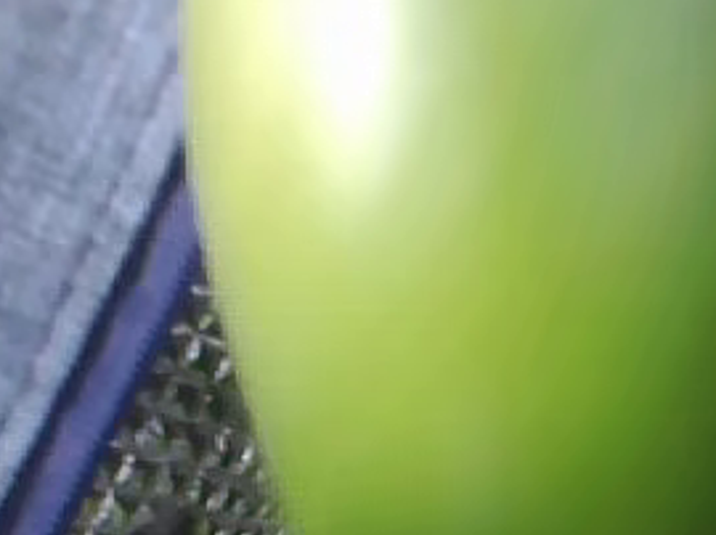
- From the camera's point of view, is the surface at (3, 337) or the surface at (595, 263) farther away?
- the surface at (3, 337)
- What distance is the cucumber located at (521, 319) from the camera at?
- 84 millimeters
- Tell me if the surface at (314, 290) is beyond 120 millimeters from the camera. (yes/no)
- no
- the surface at (35, 125) vs the surface at (674, 184), which is further away
- the surface at (35, 125)
